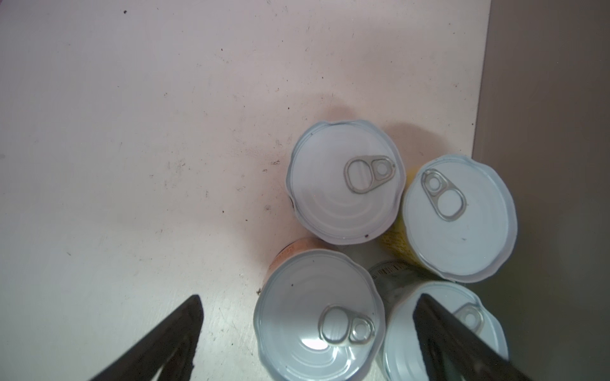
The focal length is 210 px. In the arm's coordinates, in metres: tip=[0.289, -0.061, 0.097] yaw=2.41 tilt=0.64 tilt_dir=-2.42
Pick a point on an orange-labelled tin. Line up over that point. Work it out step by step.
Orange-labelled tin: at (319, 317)
Going straight down, the gripper lands at: (300, 290)
Offset right in the image ≈ 0.011 m
Offset up in the image ≈ -0.014 m
Image right, in the arm's axes = (cos(yaw), sin(yaw)) = (cos(2.41), sin(2.41)) = (-0.744, 0.668)
Image up, in the arm's axes = (-sin(yaw), cos(yaw)) = (-0.668, -0.744)
Move = offset right × image right + offset up × image up = 0.011 × (-0.744, 0.668) + (-0.014) × (-0.668, -0.744) = (0.001, 0.018) m
Target = tip + move = (0.289, -0.061) + (0.001, 0.018) = (0.290, -0.043) m
Length of the move = √(0.001² + 0.018²) = 0.018 m
Lined up before moving (within 0.02 m)? 0.018 < 0.02, so yes
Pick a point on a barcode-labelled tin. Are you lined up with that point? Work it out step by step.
Barcode-labelled tin: at (405, 337)
Going straight down, the gripper lands at: (300, 290)
Offset right in the image ≈ 0.062 m
Offset up in the image ≈ -0.025 m
Image right, in the arm's axes = (cos(yaw), sin(yaw)) = (cos(2.41), sin(2.41)) = (-0.744, 0.668)
Image up, in the arm's axes = (-sin(yaw), cos(yaw)) = (-0.668, -0.744)
Move = offset right × image right + offset up × image up = 0.062 × (-0.744, 0.668) + (-0.025) × (-0.668, -0.744) = (-0.029, 0.060) m
Target = tip + move = (0.289, -0.061) + (-0.029, 0.060) = (0.260, -0.001) m
Length of the move = √((-0.029)² + 0.060²) = 0.067 m
Lined up (within 0.02 m)? 0.067 ≥ 0.02, so no
